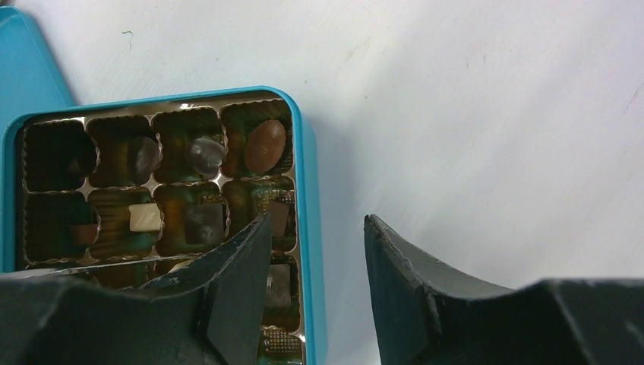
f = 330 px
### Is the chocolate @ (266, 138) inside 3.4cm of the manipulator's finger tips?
no

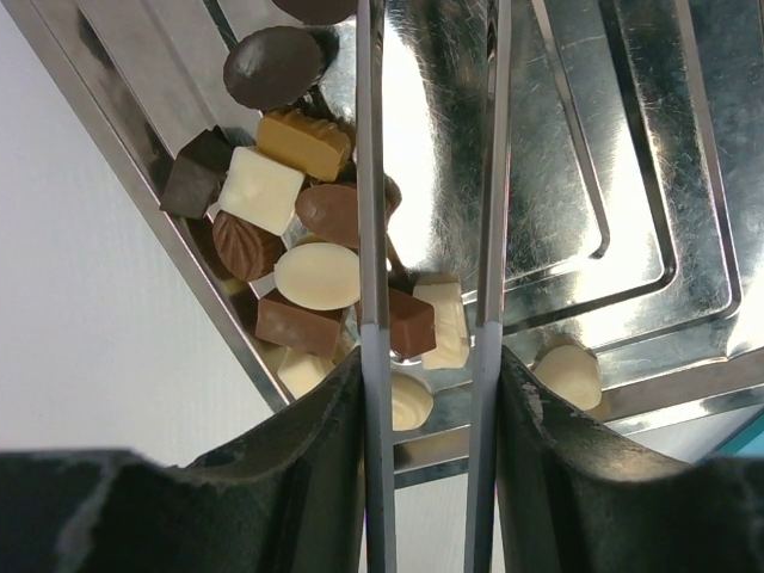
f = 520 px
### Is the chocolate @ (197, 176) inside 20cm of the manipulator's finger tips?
yes

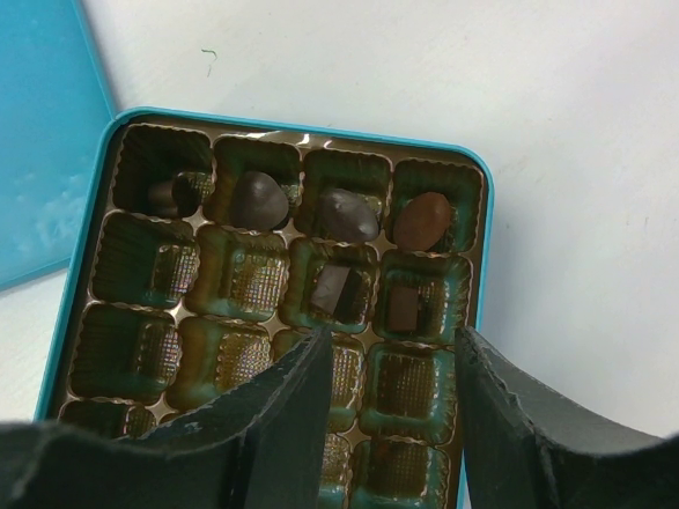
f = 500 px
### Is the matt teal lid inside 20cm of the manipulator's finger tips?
no

